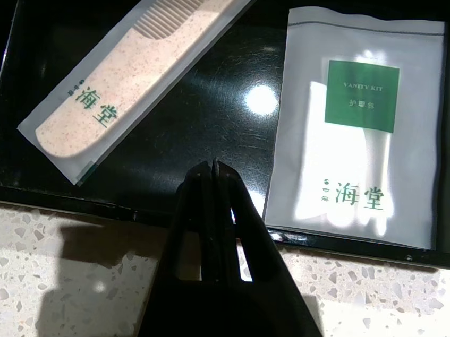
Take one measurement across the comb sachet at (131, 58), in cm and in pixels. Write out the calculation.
True size ≈ 4.0 cm
Edges: (106, 34), (166, 92)
Apparent size = √((166 − 106)² + (92 − 34)²) = 83 px
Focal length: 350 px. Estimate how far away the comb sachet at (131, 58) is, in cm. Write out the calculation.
Distance from the camera = focal length × true size ÷ apparent size = 350 × 4.0 ÷ 83 = 16.9 cm
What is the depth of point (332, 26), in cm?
14.9
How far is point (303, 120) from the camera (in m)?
0.15
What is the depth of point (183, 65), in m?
0.16
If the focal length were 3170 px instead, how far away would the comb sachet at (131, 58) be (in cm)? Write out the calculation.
Distance from the camera = focal length × true size ÷ apparent size = 3170 × 4.0 ÷ 83 = 152.8 cm
